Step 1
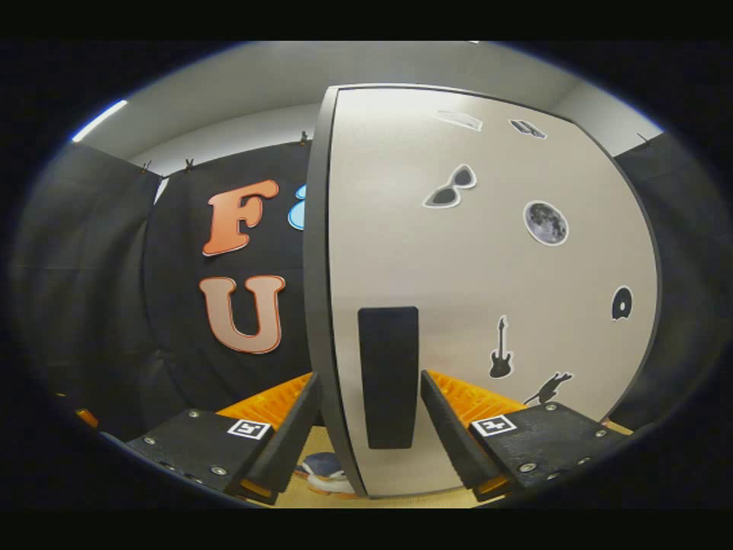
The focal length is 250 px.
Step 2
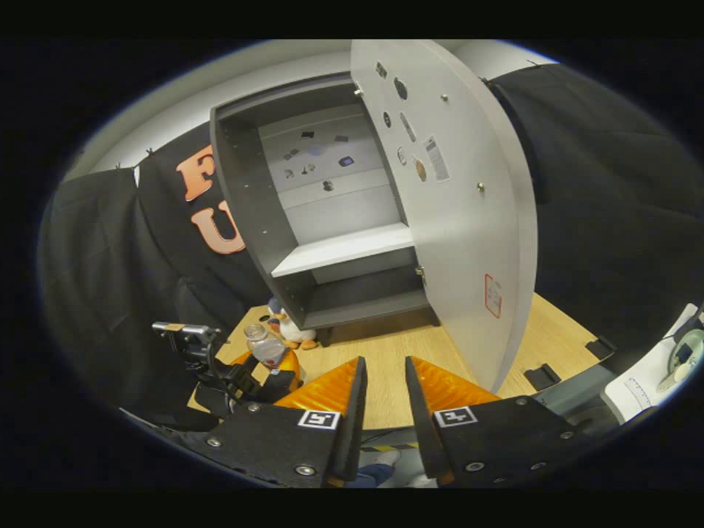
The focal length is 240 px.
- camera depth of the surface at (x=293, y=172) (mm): 773
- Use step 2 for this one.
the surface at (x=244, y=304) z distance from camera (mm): 1220
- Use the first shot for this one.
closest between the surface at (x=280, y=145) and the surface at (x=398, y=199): surface at (x=398, y=199)
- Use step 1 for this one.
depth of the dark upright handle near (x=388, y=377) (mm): 149
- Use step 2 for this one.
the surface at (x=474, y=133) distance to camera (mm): 129
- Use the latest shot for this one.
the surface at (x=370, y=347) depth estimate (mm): 660
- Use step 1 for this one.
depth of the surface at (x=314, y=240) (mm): 173
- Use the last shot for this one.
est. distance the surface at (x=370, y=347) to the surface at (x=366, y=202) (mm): 572
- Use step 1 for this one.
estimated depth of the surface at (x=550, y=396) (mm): 147
